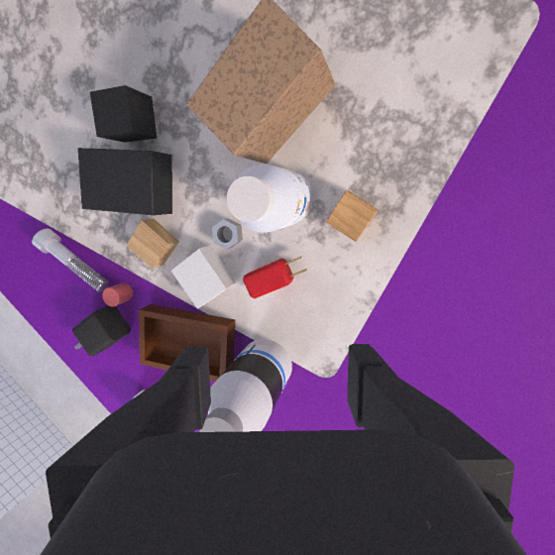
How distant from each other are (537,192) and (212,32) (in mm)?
308

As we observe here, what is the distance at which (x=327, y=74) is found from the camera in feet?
0.891

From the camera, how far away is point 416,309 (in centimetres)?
32.7

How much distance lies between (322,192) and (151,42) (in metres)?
0.218

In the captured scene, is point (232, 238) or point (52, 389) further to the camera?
point (52, 389)

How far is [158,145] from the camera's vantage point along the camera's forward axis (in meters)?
0.360

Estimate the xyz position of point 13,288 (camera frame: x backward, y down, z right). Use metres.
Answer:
(-0.457, 0.015, -0.338)

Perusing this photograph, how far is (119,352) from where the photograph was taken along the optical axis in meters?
0.433

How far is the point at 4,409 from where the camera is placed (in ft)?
5.080

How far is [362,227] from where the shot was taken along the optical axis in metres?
0.294

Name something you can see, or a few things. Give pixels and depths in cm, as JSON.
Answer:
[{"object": "box", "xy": [263, 84], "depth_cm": 24.3}, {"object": "tray", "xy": [178, 336], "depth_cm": 40.0}, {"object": "charger", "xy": [270, 277], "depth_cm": 33.2}, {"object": "bottle", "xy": [269, 197], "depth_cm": 23.4}, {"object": "block", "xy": [351, 215], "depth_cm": 29.4}, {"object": "nut", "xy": [220, 237], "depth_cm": 35.5}]

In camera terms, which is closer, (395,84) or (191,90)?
(395,84)

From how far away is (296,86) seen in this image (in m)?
0.247

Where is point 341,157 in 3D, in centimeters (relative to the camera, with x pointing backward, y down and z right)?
(-31.5, -10.6, 5.6)

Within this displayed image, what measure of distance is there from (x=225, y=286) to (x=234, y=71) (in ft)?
0.595

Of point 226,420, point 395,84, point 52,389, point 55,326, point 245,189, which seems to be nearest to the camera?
point 245,189

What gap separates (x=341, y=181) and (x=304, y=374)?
19.5 cm

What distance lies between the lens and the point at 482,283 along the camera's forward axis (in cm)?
30.7
